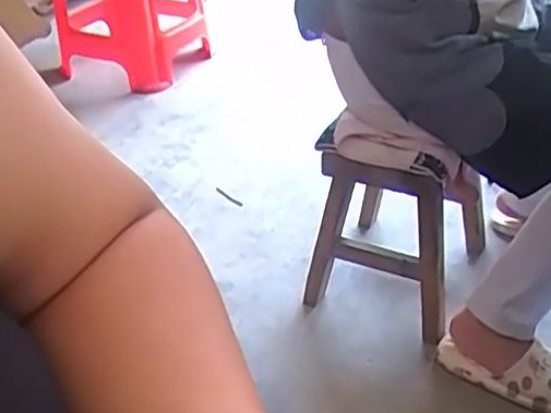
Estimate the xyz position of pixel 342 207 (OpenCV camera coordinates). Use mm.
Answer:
(110, 2, 1117)

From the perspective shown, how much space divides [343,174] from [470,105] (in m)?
0.208

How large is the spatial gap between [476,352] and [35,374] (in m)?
0.890

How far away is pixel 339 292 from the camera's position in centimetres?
123.3

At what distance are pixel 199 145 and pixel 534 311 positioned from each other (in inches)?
40.41

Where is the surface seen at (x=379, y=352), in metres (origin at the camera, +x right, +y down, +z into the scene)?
(0.170, 0.240, 1.100)

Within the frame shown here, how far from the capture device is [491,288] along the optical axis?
3.376ft

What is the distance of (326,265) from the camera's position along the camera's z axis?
45.80 inches

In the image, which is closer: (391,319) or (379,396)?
(379,396)

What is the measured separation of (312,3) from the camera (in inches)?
38.26

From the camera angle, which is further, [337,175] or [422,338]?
[422,338]

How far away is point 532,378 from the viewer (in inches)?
39.01

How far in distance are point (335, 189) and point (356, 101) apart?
0.144 meters

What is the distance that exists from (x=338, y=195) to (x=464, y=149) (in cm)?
20.6

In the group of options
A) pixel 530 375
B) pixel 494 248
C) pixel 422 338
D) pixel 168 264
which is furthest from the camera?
pixel 494 248

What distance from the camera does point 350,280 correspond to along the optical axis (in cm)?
126.2

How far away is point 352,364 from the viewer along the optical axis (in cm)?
110.3

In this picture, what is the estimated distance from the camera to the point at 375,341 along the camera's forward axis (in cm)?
114.3

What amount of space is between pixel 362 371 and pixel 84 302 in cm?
84.7

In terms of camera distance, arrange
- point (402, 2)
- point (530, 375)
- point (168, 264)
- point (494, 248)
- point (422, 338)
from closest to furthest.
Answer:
1. point (168, 264)
2. point (402, 2)
3. point (530, 375)
4. point (422, 338)
5. point (494, 248)

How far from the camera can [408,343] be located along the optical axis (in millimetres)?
1112

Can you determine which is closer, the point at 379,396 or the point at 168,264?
the point at 168,264

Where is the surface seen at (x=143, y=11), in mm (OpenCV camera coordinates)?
(-353, -524, 1868)
